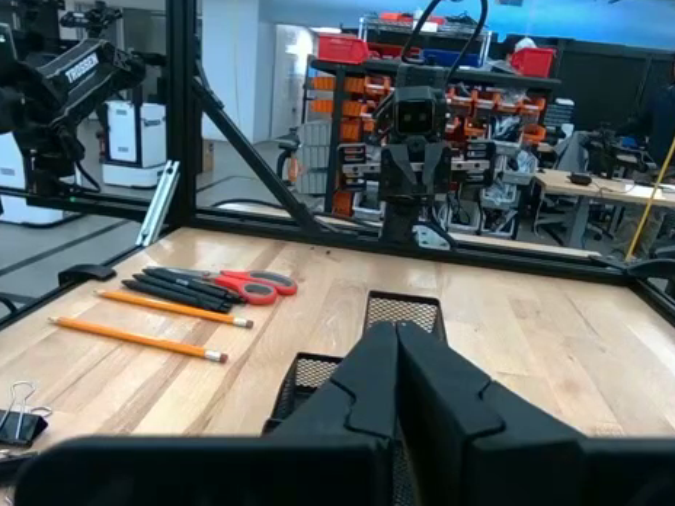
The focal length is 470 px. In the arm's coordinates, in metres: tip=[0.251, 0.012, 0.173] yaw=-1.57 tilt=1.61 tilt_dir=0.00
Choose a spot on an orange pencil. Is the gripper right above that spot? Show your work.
Orange pencil: at (79, 324)
Going straight down, the gripper lands: below the image
Error right in the image ≈ -0.245 m
Error up in the image ≈ 0.300 m
Image right, in the arm's axes = (cos(yaw), sin(yaw)) = (cos(-1.57), sin(-1.57)) = (0.001, -1.000)
Image up, in the arm's axes = (-sin(yaw), cos(yaw)) = (1.000, 0.001)
Move = error right × image right + error up × image up = -0.245 × (0.001, -1.000) + 0.300 × (1.000, 0.001) = (0.300, 0.245) m
Goal = tip + move = (0.251, 0.012) + (0.300, 0.245) = (0.551, 0.257) m
Distance to move = √(0.300² + 0.245²) = 0.387 m
Lined up (within 0.02 m)? 0.387 ≥ 0.02, so no
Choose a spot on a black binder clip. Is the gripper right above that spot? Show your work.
Black binder clip: at (15, 429)
Going straight down, the gripper lands: below the image
Error right in the image ≈ -0.209 m
Error up in the image ≈ 0.153 m
Image right, in the arm's axes = (cos(yaw), sin(yaw)) = (cos(-1.57), sin(-1.57)) = (0.001, -1.000)
Image up, in the arm's axes = (-sin(yaw), cos(yaw)) = (1.000, 0.001)
Move = error right × image right + error up × image up = -0.209 × (0.001, -1.000) + 0.153 × (1.000, 0.001) = (0.153, 0.209) m
Goal = tip + move = (0.251, 0.012) + (0.153, 0.209) = (0.404, 0.221) m
Distance to move = √(0.153² + 0.209²) = 0.259 m
Lined up (within 0.02 m)? 0.259 ≥ 0.02, so no
